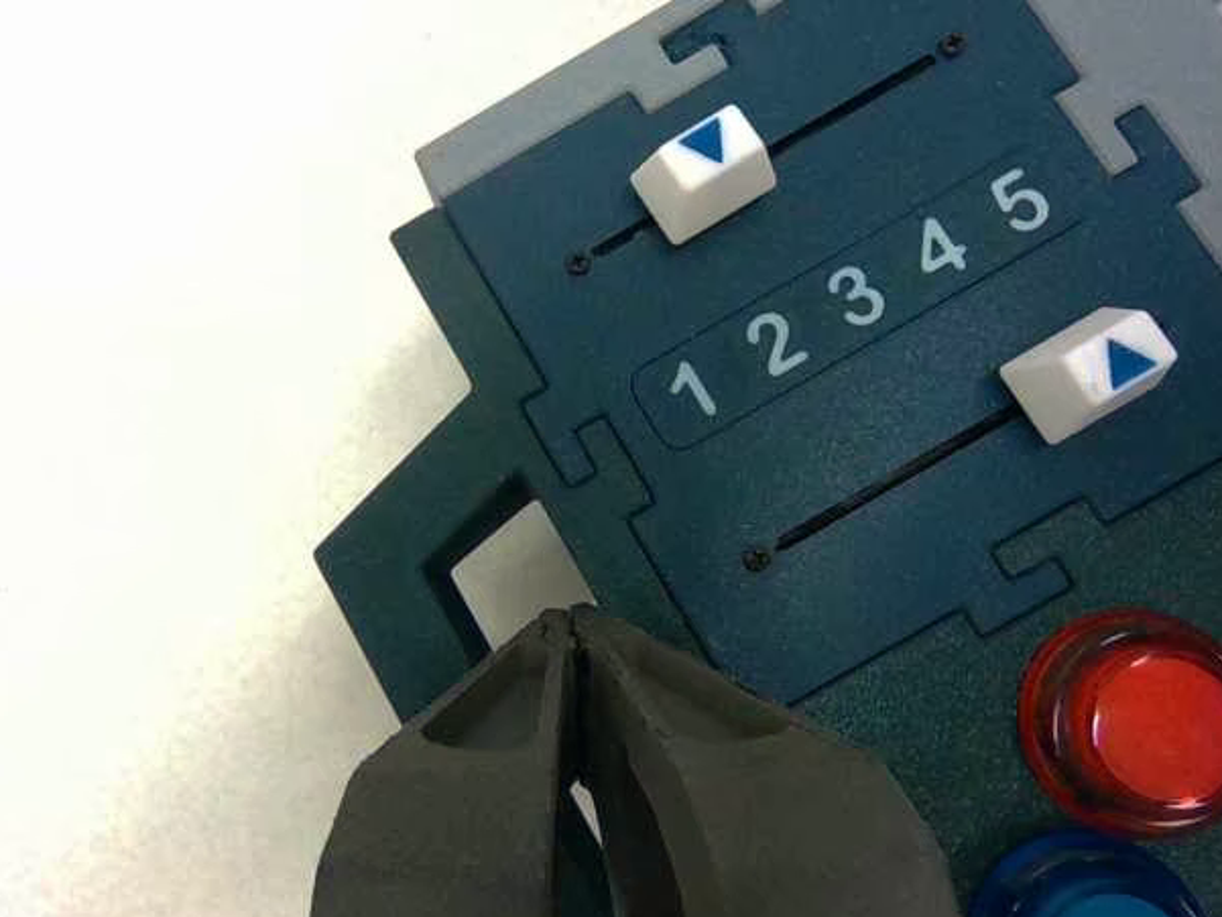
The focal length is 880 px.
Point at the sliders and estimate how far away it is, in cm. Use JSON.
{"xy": [700, 171], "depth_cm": 13.2}
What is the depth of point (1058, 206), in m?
0.14
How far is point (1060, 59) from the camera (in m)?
0.14
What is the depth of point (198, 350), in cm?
23.3
